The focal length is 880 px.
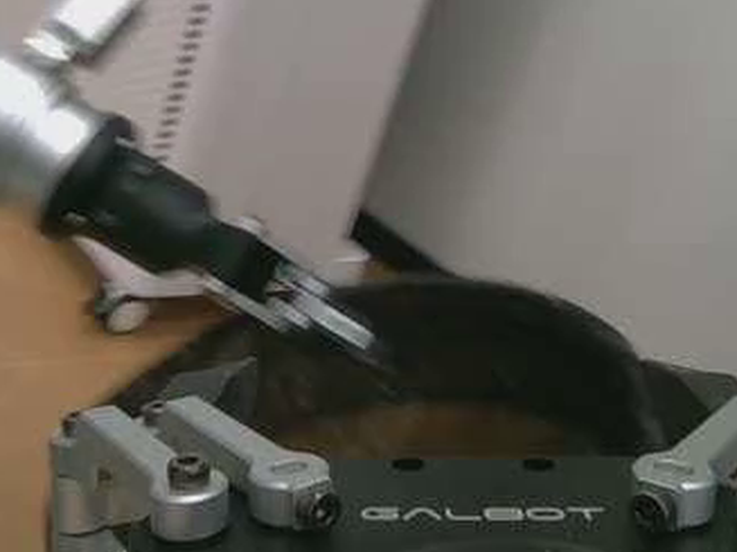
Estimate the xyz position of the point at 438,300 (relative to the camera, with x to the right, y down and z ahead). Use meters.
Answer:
(0.036, 0.012, 0.462)

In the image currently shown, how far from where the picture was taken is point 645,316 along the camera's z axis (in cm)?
111.3

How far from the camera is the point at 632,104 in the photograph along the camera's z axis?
1115 mm

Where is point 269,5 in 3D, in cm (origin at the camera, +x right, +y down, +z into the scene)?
(-10.4, -28.3, 90.2)

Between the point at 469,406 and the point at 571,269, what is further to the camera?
the point at 571,269

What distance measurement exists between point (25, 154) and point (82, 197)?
0.108ft

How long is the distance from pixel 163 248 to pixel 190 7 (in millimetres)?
518

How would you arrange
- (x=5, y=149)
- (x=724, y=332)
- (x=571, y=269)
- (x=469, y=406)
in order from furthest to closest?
(x=571, y=269)
(x=724, y=332)
(x=469, y=406)
(x=5, y=149)

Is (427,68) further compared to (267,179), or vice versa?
(427,68)

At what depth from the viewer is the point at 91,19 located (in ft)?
1.432

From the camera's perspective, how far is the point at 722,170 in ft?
3.369

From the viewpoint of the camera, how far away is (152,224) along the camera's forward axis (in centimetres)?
44.4

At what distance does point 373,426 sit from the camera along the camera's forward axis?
493mm

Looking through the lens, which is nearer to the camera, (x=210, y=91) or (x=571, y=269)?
(x=210, y=91)

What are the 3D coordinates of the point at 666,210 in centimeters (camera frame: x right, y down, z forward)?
(37.1, -8.2, 108.5)

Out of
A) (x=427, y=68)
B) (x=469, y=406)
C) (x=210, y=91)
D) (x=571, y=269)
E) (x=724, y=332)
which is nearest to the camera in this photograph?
(x=469, y=406)

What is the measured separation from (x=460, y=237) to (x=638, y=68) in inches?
15.00

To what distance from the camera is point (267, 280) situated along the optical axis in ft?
1.498

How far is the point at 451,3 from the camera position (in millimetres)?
1349

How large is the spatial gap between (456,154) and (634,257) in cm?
35.0

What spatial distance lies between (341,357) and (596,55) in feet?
2.693

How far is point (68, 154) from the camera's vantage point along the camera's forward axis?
421 mm

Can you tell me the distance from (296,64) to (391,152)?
0.511m
